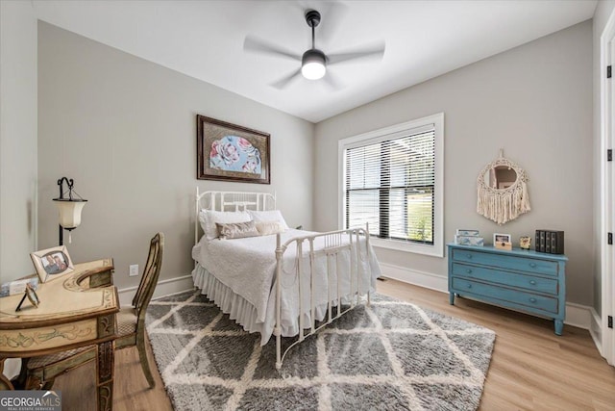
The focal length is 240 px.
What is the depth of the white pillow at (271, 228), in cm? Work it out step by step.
Endpoints: (256, 229), (283, 227)
True size ≈ 36.5 cm
Size in the image = √((283 - 256)² + (229 - 227)²) = 27 px
Depth = focal length × true size / size in the image = 240 × 36.5 / 27 = 324.4 cm
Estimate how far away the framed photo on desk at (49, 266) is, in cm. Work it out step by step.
Endpoints: (34, 268), (70, 255)
True size ≈ 23.5 cm
Size in the image = √((70 - 34)² + (268 - 255)²) = 38 px
Depth = focal length × true size / size in the image = 240 × 23.5 / 38 = 148.4 cm
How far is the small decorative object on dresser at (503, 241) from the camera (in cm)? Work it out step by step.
Endpoints: (493, 242), (511, 242)
True size ≈ 19.7 cm
Size in the image = 511 - 493 = 18 px
Depth = focal length × true size / size in the image = 240 × 19.7 / 18 = 262.7 cm
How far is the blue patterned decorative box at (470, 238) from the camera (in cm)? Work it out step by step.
Endpoints: (454, 236), (483, 238)
True size ≈ 33.4 cm
Size in the image = √((483 - 454)² + (238 - 236)²) = 29 px
Depth = focal length × true size / size in the image = 240 × 33.4 / 29 = 276.4 cm
